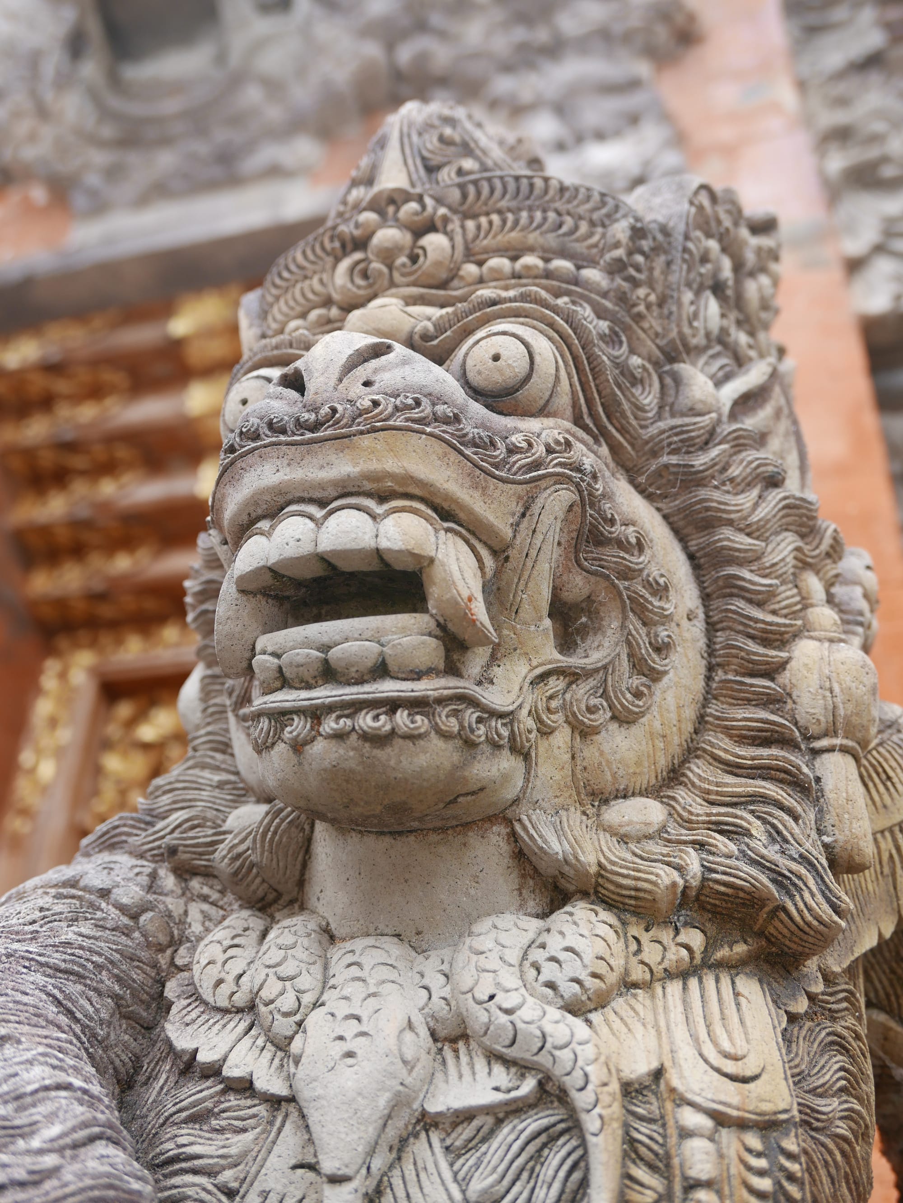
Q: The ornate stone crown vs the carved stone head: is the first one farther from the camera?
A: Yes.
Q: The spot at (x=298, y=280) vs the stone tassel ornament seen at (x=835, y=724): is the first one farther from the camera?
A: Yes.
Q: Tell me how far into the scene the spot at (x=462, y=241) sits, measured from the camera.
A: 1.21 m.
